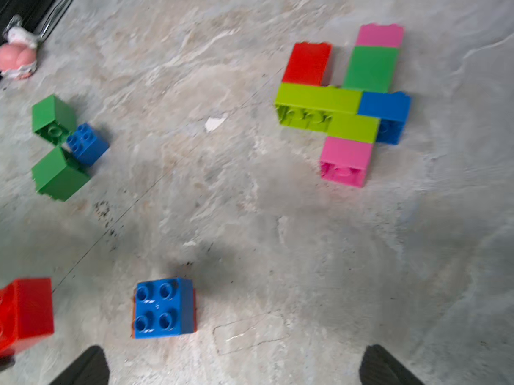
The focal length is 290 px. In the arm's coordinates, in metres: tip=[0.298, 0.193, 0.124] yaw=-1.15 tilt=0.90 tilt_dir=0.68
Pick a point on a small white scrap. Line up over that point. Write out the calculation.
Small white scrap: at (214, 124)
Spot straight below the gripper: (280, 344)
Gap right in the picture ≈ -0.055 m
Gap up in the picture ≈ 0.186 m
Picture right, in the arm's axes = (cos(yaw), sin(yaw)) = (cos(-1.15), sin(-1.15)) = (0.408, -0.913)
Picture up, in the arm's axes = (-sin(yaw), cos(yaw)) = (0.913, 0.408)
Move = gap right · picture right + gap up · picture up = -0.055 · (0.408, -0.913) + 0.186 · (0.913, 0.408) = (0.147, 0.126) m
Goal = tip + move = (0.298, 0.193) + (0.147, 0.126) = (0.445, 0.319) m
Length of the move = √(0.147² + 0.126²) = 0.194 m
Lined up to begin with (within 0.02 m)? 0.194 ≥ 0.02, so no
